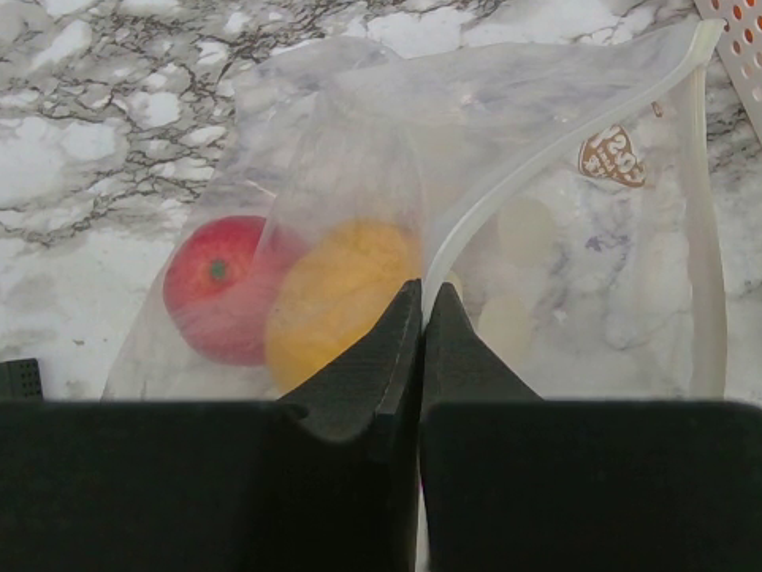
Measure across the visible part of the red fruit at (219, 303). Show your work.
Real size: about 6.9 cm
Edges: (201, 352), (253, 215)
Size in pixels = sqrt((253 - 201)^2 + (352 - 215)^2) = 147 px
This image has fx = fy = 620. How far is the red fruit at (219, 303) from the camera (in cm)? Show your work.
Distance = focal length * real size / size in pixels = 620 * 6.9 / 147 = 29.1 cm
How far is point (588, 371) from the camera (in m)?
0.347
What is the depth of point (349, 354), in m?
0.097
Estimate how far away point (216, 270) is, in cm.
28.7
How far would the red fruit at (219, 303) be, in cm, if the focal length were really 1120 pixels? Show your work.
Distance = focal length * real size / size in pixels = 1120 * 6.9 / 147 = 52.6 cm
